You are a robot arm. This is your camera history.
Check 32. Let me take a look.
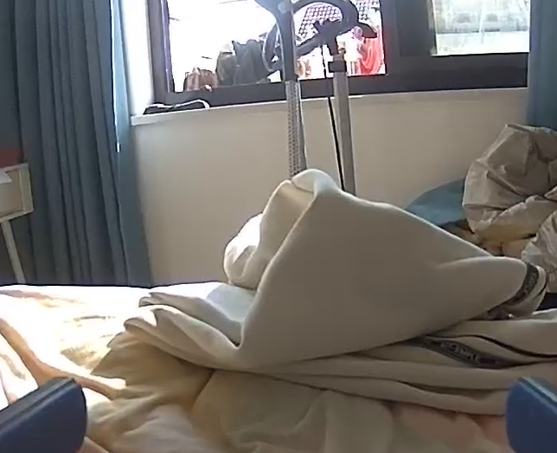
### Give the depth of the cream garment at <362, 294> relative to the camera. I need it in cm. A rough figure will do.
Estimated at 50 centimetres.

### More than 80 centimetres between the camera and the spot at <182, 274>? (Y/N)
Y

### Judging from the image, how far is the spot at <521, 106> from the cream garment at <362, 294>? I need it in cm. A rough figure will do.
Roughly 133 centimetres in a straight line.

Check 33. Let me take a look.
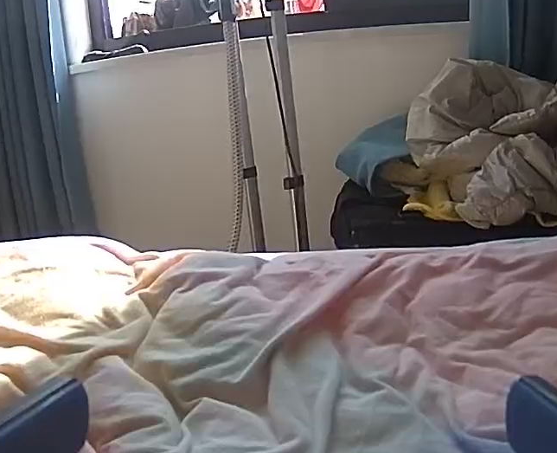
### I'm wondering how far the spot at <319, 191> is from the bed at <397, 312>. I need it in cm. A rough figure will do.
Roughly 117 centimetres in a straight line.

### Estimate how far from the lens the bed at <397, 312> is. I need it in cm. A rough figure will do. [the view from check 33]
The depth is 52 centimetres.

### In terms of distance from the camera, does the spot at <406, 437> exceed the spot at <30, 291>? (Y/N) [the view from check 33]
N

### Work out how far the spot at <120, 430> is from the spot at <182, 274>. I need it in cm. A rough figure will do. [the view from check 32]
My estimate is 152 centimetres.

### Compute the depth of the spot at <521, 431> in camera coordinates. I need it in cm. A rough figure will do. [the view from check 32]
The camera is 12 centimetres from the spot at <521, 431>.

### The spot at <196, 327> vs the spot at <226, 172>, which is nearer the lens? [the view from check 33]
It looks like the spot at <196, 327> is nearer.

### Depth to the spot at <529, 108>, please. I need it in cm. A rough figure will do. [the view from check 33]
I'd say 122 centimetres.

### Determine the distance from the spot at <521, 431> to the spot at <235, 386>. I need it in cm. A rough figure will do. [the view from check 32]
Close to 39 centimetres.

